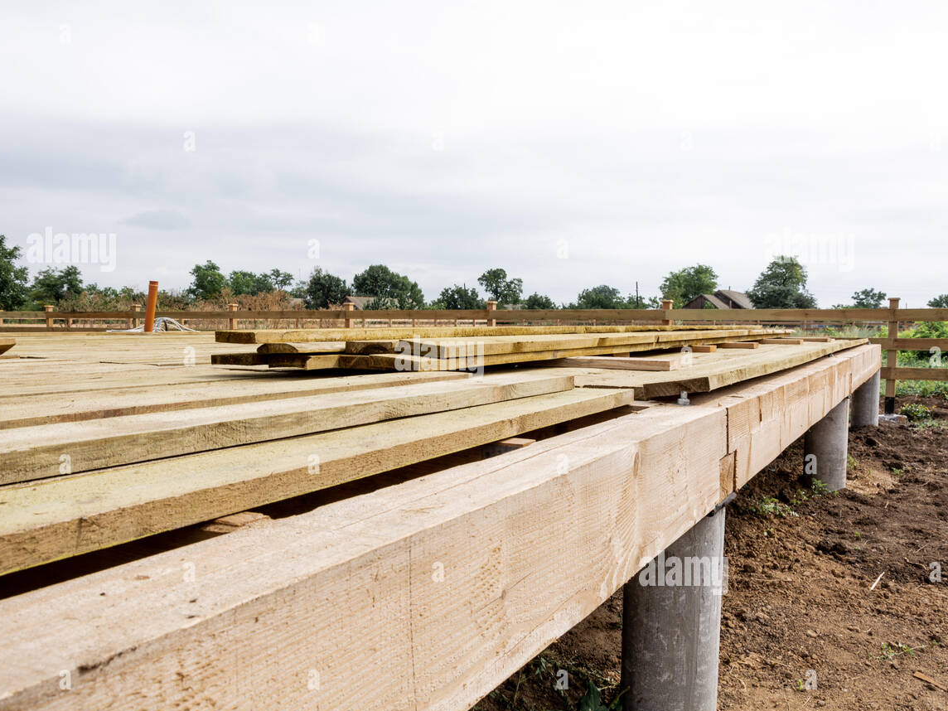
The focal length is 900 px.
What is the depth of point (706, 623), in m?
4.92
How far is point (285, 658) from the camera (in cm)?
317.2
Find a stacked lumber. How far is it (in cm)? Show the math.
Pixel: (465, 347)
Edges: (211, 360), (776, 334)
Size in pixels = sqrt((776 - 211)**2 + (360 - 334)**2) = 566 px
Physical size ~ 299.3 cm
Depth = focal length * physical size / size in pixels = 900 * 299.3 / 566 = 475.9 cm
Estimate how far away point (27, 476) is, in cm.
337.0
